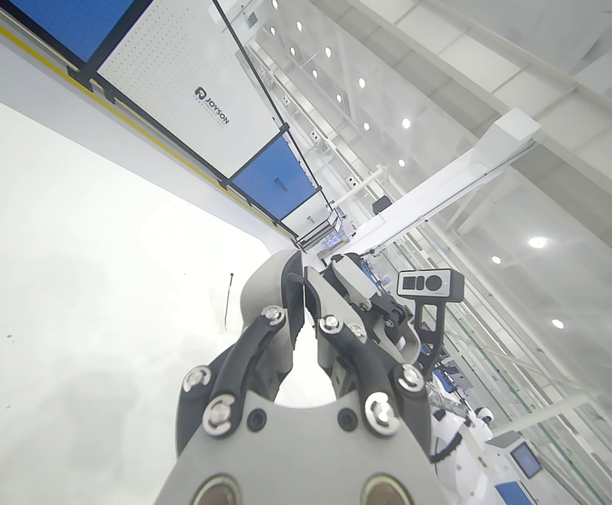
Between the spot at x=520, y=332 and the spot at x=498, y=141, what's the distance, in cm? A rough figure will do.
roughly 370 centimeters

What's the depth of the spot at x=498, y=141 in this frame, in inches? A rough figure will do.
roughly 106 inches

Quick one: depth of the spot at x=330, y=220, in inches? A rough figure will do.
roughly 157 inches

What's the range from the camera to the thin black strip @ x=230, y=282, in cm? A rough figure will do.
roughly 42 centimeters

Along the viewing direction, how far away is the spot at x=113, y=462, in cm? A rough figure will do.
roughly 16 centimeters

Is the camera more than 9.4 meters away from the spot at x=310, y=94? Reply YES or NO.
NO

